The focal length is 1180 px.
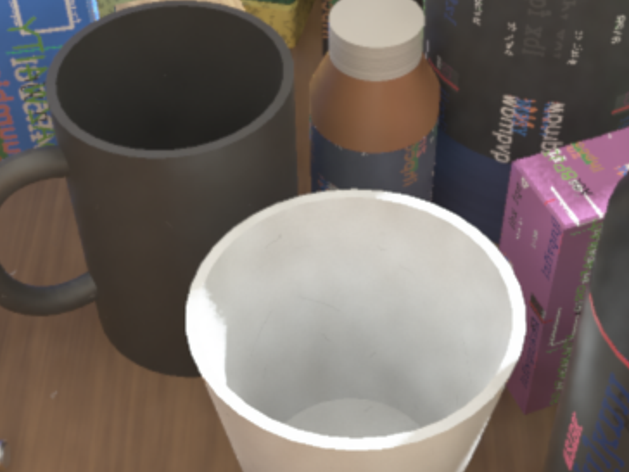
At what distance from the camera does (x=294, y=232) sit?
337 millimetres

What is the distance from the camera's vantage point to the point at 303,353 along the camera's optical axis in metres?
0.365

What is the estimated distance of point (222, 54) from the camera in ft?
1.248

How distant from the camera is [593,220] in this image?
1.051ft

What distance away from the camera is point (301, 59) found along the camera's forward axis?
1.675ft

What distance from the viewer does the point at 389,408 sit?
0.379 m

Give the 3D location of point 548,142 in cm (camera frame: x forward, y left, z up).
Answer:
(39.5, -7.8, 3.1)

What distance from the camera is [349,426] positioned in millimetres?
375

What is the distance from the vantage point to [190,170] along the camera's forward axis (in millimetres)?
326

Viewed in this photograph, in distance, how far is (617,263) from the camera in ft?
0.821
